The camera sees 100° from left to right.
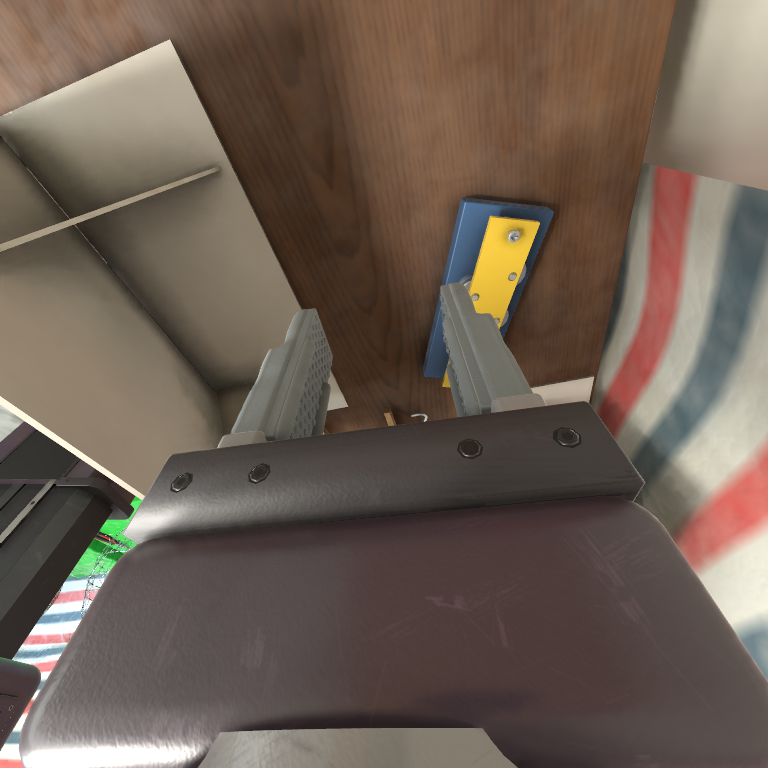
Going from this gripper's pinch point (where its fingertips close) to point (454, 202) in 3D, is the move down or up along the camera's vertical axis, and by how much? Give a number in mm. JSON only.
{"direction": "up", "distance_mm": 157}

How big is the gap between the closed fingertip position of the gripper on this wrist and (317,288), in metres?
0.264

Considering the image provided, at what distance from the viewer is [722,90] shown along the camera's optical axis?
30.8 centimetres

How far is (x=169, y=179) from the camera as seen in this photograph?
12.27 inches

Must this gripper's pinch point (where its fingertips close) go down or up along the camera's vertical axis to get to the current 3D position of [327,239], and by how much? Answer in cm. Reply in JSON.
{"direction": "up", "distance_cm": 13.0}

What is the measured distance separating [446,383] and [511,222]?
0.655 feet

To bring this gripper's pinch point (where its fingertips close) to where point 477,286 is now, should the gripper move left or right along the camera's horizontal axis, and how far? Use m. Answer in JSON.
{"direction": "right", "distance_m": 0.099}

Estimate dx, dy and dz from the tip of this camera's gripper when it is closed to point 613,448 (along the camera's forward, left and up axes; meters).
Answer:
(-0.095, -0.041, -0.040)

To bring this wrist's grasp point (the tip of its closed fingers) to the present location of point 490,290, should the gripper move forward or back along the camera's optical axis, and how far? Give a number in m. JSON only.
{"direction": "forward", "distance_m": 0.187}

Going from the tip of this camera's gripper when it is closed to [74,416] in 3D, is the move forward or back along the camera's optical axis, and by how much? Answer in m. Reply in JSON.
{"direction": "forward", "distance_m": 0.030}

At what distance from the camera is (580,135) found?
0.290m

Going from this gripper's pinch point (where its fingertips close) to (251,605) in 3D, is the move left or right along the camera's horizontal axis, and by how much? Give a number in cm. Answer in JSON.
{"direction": "left", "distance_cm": 1.9}

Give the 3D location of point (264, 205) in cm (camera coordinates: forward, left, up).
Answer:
(32.9, 12.3, 18.4)

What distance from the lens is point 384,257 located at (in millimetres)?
363

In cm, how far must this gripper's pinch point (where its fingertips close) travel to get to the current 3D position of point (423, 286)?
25.5

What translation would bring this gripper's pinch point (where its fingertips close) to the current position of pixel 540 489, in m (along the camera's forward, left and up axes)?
(-0.098, -0.027, -0.046)

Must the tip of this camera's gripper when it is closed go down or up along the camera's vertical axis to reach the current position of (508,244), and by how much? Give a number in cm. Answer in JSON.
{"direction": "up", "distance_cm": 10.6}

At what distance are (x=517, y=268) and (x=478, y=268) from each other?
0.039m

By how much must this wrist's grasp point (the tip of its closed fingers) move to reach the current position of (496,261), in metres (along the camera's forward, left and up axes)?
(0.167, -0.113, 0.093)
